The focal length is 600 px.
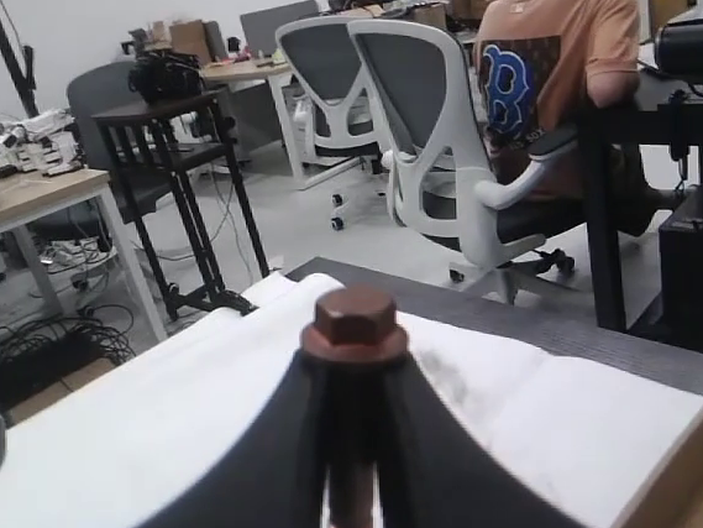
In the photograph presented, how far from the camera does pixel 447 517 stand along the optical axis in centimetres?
6.7

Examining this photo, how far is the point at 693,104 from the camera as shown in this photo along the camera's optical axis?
1115 mm

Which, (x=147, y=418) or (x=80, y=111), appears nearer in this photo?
(x=147, y=418)

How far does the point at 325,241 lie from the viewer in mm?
2938

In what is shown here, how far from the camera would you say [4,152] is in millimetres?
1847

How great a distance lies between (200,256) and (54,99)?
8.585ft

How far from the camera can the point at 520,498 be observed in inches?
2.82

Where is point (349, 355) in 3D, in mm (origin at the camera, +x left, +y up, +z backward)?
(0, -16, -109)

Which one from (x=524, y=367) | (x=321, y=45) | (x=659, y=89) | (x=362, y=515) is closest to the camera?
(x=362, y=515)

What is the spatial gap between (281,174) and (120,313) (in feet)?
6.273

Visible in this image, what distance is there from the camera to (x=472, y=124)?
143.3 centimetres

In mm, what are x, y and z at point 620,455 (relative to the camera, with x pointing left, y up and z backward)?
(-186, -132, -433)

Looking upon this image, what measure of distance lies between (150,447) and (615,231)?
1168 mm

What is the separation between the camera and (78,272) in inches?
119.97

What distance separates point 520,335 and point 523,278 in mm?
1358

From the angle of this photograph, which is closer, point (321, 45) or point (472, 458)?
point (472, 458)

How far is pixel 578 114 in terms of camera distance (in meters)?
1.291

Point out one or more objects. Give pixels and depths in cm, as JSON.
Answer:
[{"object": "copper-coloured bolt", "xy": [353, 324], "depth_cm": 10.9}]
